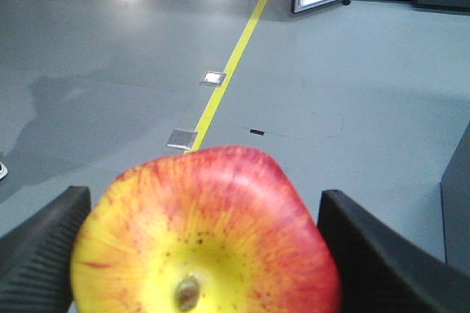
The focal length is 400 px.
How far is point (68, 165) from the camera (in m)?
1.733
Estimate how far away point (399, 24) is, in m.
2.270
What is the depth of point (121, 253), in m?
0.095
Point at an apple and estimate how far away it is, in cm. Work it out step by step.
Pixel: (200, 237)
Edge pixels: (78, 235), (320, 235)
Size in pixels = 320 - 78 = 242 px
Real size ~ 6.0 cm
Depth = focal length * real size / size in pixels = 400 * 6.0 / 242 = 9.9 cm
